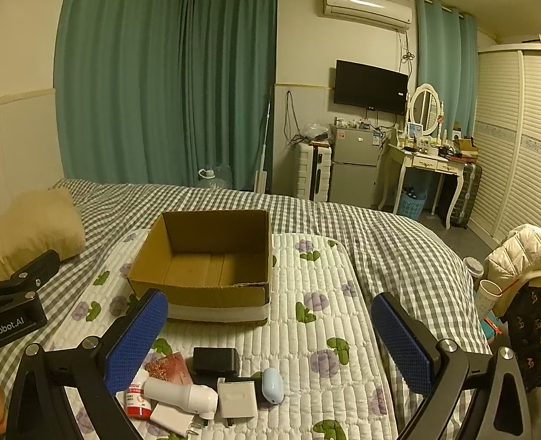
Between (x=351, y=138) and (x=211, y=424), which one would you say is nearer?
(x=211, y=424)

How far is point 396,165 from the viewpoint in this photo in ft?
6.680

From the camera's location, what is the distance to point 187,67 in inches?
77.71

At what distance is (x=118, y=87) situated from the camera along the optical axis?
116.1cm

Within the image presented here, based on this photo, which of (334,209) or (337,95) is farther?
(337,95)

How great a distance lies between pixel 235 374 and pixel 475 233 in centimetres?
270.3

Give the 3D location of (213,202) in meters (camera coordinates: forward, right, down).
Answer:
(0.707, -0.168, -0.051)

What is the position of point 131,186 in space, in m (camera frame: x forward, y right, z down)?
(0.790, -0.510, -0.122)

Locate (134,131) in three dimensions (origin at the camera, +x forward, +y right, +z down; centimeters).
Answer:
(143.3, -94.7, -61.3)

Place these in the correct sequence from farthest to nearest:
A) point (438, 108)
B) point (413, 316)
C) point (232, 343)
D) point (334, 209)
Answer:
point (438, 108)
point (334, 209)
point (232, 343)
point (413, 316)

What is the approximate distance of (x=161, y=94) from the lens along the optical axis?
1.714m

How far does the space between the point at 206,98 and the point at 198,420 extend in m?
2.508

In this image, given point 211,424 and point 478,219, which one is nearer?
point 211,424

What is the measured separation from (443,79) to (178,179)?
292.7 centimetres

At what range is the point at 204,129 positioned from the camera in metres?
2.326

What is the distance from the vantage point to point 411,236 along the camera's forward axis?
525 millimetres

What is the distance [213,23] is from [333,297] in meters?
2.626

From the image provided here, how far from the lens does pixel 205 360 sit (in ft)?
1.003

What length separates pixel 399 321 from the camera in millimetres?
80

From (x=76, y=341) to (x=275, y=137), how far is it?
227.4 centimetres

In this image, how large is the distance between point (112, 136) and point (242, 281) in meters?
1.381

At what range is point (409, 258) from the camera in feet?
1.437

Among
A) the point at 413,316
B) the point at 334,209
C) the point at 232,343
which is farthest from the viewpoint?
the point at 334,209
